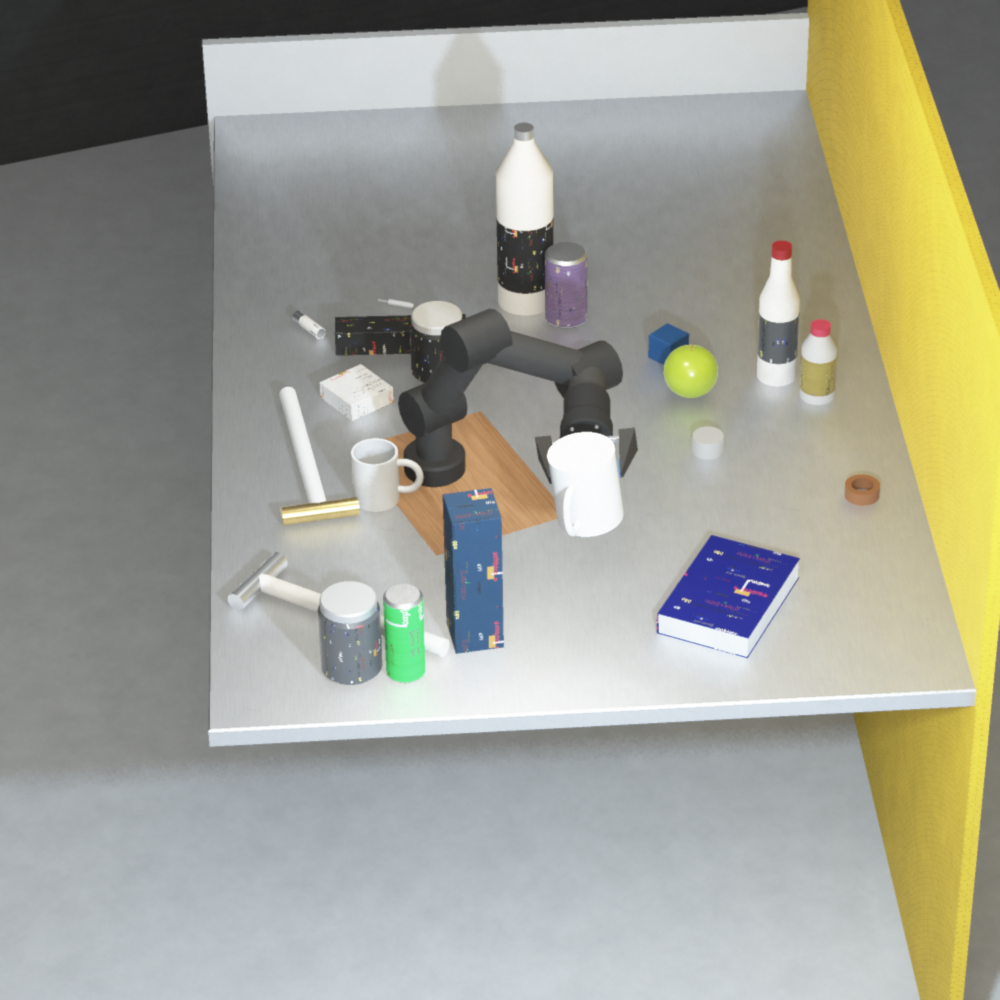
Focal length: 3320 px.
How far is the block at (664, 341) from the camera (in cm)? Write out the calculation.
Physical size ≈ 6.3 cm
Edge pixels: (648, 355), (680, 330)
Apparent size = √((680 - 648)² + (355 - 330)²) = 41 px
Depth = focal length × physical size / apparent size = 3320 × 6.3 / 41 = 510.1 cm
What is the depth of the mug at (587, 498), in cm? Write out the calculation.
Physical size ≈ 13.9 cm
Edge pixels: (578, 433), (593, 535)
Apparent size = √((593 - 578)² + (535 - 433)²) = 103 px
Depth = focal length × physical size / apparent size = 3320 × 13.9 / 103 = 448.0 cm
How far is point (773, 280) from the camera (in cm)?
492.4
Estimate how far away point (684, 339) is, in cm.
505.3
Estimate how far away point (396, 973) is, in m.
5.077
